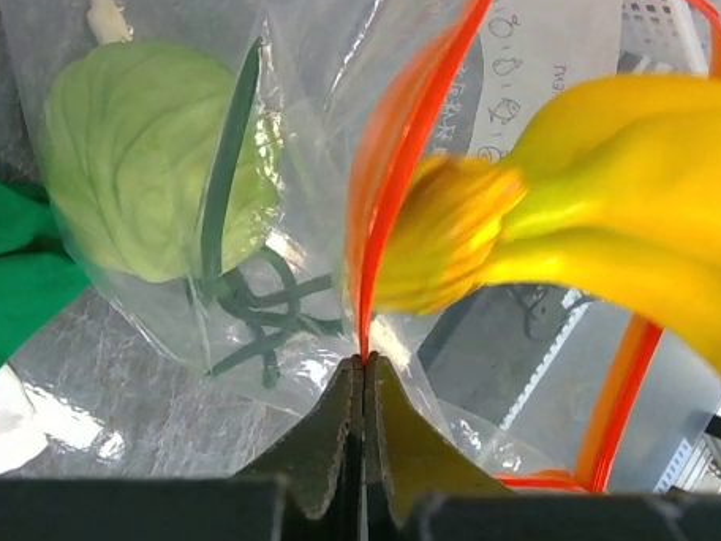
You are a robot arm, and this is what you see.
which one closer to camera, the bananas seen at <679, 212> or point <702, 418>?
bananas seen at <679, 212>

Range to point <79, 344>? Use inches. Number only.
12.4

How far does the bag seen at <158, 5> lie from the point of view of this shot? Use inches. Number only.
11.9

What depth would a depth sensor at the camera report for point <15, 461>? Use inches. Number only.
11.9

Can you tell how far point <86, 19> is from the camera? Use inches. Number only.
11.2

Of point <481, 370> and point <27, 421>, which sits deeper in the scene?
point <481, 370>

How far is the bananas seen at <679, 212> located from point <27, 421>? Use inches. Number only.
11.7

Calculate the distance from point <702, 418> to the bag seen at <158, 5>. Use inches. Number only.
31.2

